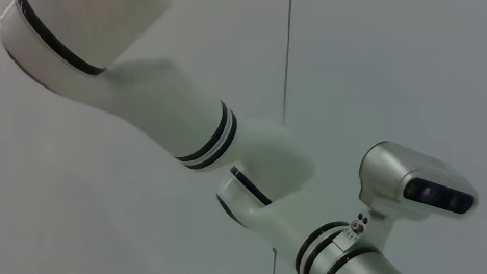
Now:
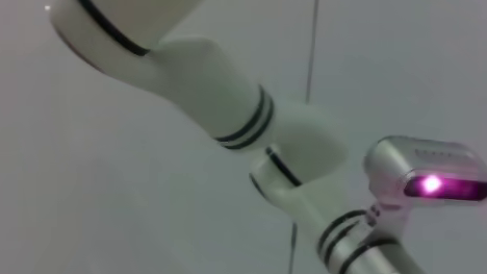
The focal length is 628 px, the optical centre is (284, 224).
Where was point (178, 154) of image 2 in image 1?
[153, 164]
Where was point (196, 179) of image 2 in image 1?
[172, 189]
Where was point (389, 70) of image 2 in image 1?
[362, 73]
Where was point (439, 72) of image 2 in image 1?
[412, 74]
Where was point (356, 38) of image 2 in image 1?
[328, 42]
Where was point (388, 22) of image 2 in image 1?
[360, 25]
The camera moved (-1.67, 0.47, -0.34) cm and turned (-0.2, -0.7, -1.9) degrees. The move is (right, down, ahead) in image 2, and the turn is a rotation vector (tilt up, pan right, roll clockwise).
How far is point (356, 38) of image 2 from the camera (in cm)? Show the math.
Same point in image 1: (328, 42)
Lens distortion: small
With the camera's turn undone = (328, 42) rotated by (0.2, 0.7, 1.9) degrees = (342, 41)
Disparity in x = 342 - 356 = -14 px
Pixels from centre = 342 - 284 = 58 px
Depth = (focal length × move right - pixels from centre × move ahead) / disparity = (628 × (-1.67) - 58 × (-0.34)) / (-14) = (-1048.76 - (-19.72)) / (-14) = -1029.04 / (-14) = 73.5 cm
